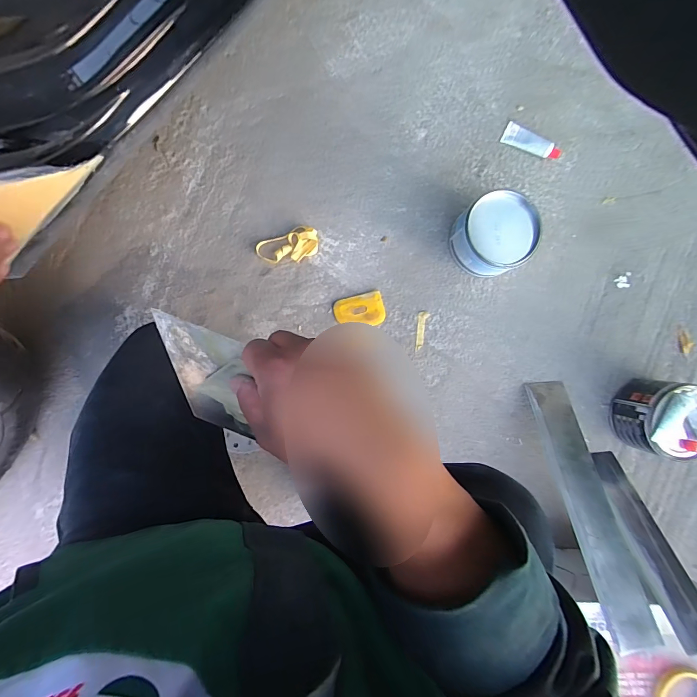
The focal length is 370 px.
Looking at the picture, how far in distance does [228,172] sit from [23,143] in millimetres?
429

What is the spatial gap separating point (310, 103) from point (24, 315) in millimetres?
686

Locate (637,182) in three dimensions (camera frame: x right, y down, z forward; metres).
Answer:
(0.630, -0.362, 0.809)

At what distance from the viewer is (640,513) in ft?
2.572

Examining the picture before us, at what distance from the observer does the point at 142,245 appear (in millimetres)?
731

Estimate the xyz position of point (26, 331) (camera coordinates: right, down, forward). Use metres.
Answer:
(-0.599, -0.032, 0.690)

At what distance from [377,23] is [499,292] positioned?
2.041 feet

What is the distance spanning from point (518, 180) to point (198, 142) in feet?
2.202

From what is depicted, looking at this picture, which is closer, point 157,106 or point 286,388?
point 286,388

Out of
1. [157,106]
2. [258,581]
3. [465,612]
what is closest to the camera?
[465,612]

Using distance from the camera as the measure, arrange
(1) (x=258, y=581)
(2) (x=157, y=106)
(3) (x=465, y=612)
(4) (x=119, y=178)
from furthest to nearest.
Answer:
(4) (x=119, y=178) → (2) (x=157, y=106) → (1) (x=258, y=581) → (3) (x=465, y=612)

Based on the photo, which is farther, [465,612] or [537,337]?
[537,337]

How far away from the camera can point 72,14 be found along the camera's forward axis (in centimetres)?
37.3

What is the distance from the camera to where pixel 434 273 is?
0.783 metres

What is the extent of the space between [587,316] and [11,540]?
1.265 meters

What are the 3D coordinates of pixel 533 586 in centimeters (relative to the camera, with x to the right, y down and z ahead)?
(11.2, 14.5, 22.6)

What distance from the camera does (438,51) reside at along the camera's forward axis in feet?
2.586

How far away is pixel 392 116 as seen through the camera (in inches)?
30.45

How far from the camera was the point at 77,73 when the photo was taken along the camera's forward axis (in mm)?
386

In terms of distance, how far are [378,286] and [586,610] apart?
2.296 ft

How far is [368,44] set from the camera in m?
0.776

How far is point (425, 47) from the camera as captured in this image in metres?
0.786

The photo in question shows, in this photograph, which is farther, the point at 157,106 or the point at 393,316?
the point at 393,316
